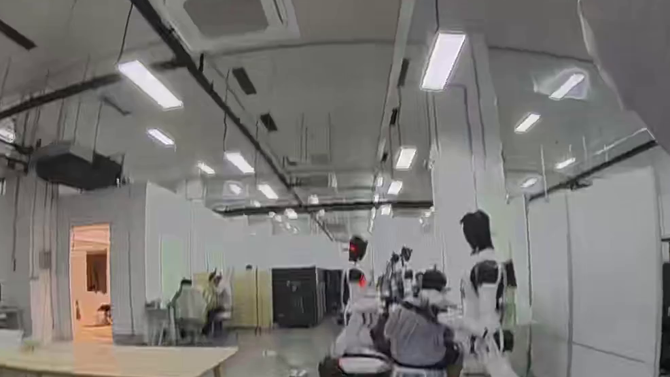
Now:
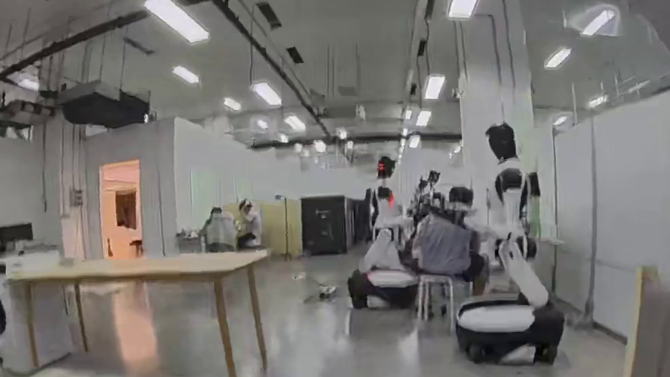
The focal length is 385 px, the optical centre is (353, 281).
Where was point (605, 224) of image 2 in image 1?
[582, 305]
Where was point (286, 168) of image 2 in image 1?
[257, 232]
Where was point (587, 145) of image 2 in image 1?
[562, 224]
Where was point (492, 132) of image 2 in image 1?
[467, 220]
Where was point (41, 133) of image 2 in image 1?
[13, 188]
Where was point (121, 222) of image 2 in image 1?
[91, 285]
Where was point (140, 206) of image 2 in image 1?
[110, 271]
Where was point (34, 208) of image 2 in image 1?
[3, 266]
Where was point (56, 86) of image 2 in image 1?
[30, 142]
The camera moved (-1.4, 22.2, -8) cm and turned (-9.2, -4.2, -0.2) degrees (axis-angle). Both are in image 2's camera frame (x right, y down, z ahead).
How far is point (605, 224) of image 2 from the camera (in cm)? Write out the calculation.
In image 1: (582, 305)
Lens distortion: too large to triangulate
Depth by eye ≈ 262.5 cm
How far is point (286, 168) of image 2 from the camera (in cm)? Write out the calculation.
In image 1: (257, 232)
Lens distortion: small
Corrected for the turn = (257, 232) rotated by (9.2, 4.2, 0.2) degrees = (284, 168)
Disparity in x = 284 - 286 = -2 px, too small to triangulate
Depth by eye ≈ 791.2 cm
